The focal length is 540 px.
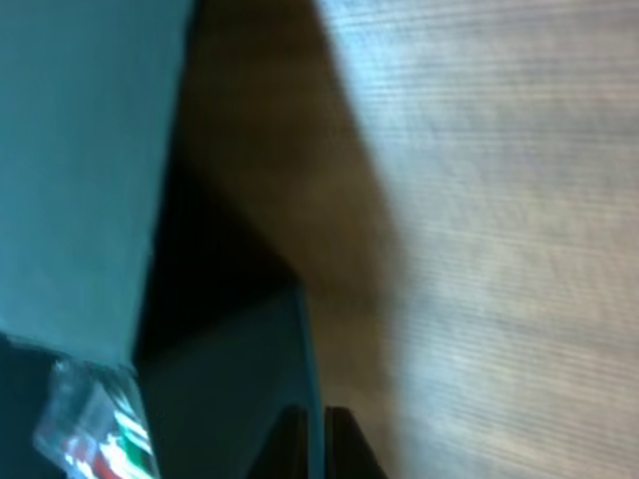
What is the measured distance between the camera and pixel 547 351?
16.5 cm

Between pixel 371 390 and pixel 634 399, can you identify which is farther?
pixel 371 390

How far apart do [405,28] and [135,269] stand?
107 mm

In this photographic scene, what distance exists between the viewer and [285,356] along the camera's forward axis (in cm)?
20.4

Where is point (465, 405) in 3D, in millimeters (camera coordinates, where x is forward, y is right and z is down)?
(187, 51, 58)

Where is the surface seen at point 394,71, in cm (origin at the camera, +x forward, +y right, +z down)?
(16.7, 2.3, -5.3)

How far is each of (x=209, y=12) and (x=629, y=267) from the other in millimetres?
167

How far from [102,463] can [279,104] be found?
0.198 meters

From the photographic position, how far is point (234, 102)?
0.207m

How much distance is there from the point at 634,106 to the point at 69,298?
0.171m

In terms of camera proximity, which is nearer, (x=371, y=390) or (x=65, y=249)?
(x=65, y=249)

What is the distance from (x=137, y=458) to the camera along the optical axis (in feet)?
0.813

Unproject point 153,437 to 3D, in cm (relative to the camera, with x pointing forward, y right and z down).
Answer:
(15.6, -4.9, 5.8)

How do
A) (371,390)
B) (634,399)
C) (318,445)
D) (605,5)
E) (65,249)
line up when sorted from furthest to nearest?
1. (371,390)
2. (65,249)
3. (634,399)
4. (605,5)
5. (318,445)

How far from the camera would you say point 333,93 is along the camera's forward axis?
0.594ft

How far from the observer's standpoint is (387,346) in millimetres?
199

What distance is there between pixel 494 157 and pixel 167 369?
11.5 centimetres

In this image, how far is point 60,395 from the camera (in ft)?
0.952

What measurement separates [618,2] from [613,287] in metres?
0.075

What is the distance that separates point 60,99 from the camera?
0.636 feet

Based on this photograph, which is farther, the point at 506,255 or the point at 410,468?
the point at 410,468

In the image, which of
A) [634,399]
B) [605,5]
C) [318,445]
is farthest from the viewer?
[634,399]

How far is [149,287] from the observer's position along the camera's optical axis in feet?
0.501
